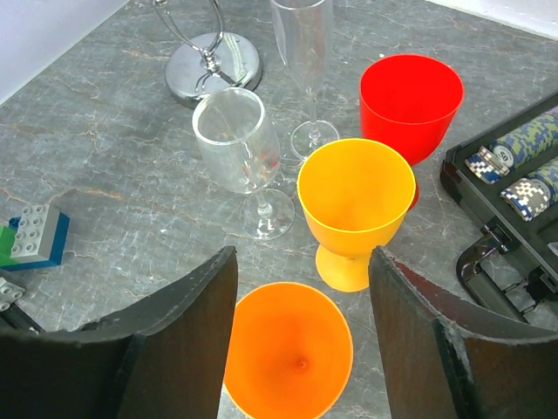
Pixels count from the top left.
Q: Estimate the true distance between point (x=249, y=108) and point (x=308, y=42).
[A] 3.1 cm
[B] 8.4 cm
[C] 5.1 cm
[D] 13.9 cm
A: B
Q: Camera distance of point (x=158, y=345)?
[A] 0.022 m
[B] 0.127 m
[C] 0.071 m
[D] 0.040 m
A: C
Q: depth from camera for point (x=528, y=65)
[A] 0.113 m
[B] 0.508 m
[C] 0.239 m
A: B
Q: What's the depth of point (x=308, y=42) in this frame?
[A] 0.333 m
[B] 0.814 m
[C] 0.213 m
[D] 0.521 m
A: A
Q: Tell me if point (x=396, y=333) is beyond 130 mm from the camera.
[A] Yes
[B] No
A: B
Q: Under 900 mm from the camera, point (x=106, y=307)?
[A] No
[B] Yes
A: B
